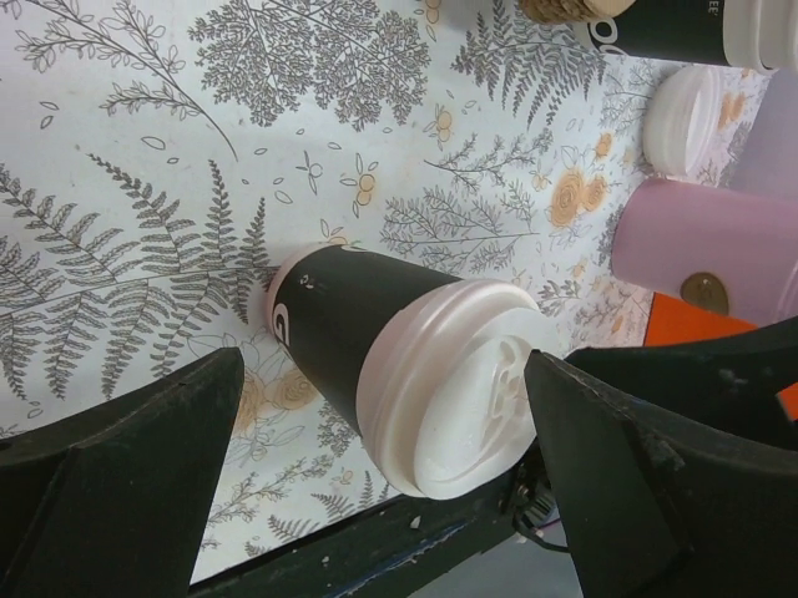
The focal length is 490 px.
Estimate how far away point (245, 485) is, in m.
0.273
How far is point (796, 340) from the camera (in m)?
0.202
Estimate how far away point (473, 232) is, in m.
0.322
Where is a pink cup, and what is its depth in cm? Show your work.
Location: (713, 248)
Edge pixels: (700, 306), (721, 189)
Span in pixels = √((721 − 700)² + (306 − 189)²) = 119 px
Actual span ≈ 10.1 cm
Depth = focal length × actual span / span in pixels = 490 × 10.1 / 119 = 41.6 cm
